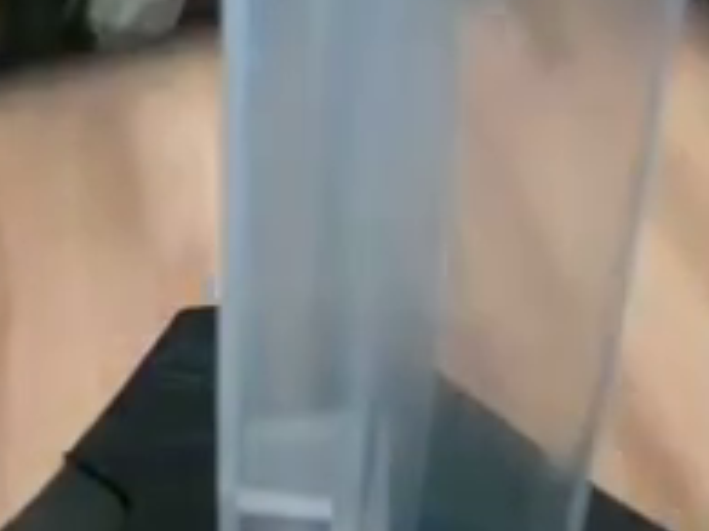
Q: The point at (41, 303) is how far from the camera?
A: Approx. 596 mm
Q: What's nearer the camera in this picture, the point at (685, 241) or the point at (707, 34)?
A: The point at (685, 241)
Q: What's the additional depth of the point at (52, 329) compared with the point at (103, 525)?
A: Approx. 517 mm
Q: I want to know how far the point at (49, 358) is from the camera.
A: Approx. 570 mm
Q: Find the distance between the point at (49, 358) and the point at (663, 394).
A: Approx. 280 mm
